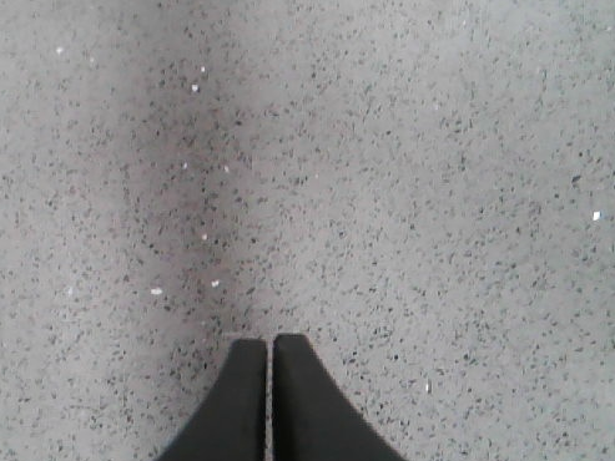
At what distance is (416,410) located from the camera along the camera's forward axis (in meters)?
0.284

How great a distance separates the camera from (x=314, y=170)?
0.299 m

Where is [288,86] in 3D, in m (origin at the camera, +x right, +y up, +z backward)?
(-0.009, 0.072, -0.306)

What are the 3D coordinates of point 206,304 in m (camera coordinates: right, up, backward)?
(-0.047, -0.035, -0.285)

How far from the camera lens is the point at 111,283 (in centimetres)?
28.5

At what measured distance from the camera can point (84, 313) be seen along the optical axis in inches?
11.11

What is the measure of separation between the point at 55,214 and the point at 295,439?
0.239 m

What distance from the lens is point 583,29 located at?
0.318 meters

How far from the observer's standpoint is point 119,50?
30.5 cm

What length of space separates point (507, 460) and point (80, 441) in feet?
0.623

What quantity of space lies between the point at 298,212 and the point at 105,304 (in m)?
0.101

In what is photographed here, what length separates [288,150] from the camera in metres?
0.300

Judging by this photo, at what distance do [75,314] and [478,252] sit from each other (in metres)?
0.191

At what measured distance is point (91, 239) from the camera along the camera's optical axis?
0.288 m

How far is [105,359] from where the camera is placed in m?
0.279

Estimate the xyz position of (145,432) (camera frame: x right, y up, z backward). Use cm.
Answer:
(-7.3, -9.1, -27.5)

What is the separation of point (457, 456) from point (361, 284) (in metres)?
0.086
